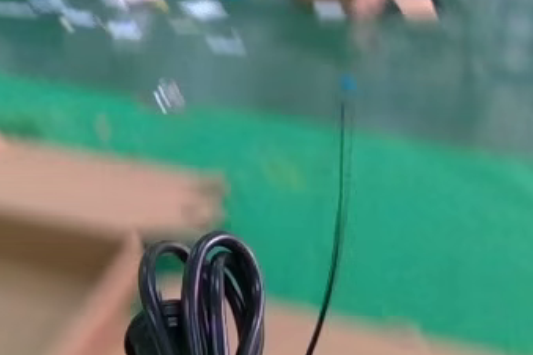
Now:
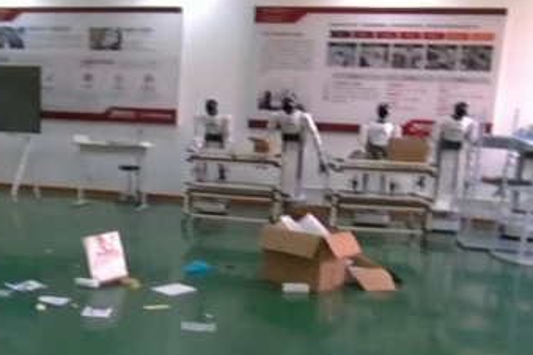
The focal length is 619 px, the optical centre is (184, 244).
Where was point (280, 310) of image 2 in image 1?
[311, 34]
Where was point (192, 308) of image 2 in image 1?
[221, 31]
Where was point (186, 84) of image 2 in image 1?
out of view
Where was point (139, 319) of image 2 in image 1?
[166, 42]
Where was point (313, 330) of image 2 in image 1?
[343, 54]
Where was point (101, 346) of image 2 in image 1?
[127, 61]
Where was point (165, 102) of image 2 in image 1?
out of view
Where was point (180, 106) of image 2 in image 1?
out of view
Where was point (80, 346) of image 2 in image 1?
[107, 61]
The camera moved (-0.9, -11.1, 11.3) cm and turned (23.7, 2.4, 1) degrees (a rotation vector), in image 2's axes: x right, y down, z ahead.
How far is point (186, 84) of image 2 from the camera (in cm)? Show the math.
Match in image 1: out of view, so can't triangulate
Estimated depth: about 809.0 cm
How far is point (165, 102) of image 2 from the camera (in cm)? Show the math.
Match in image 1: out of view, so can't triangulate
Estimated depth: about 809.3 cm
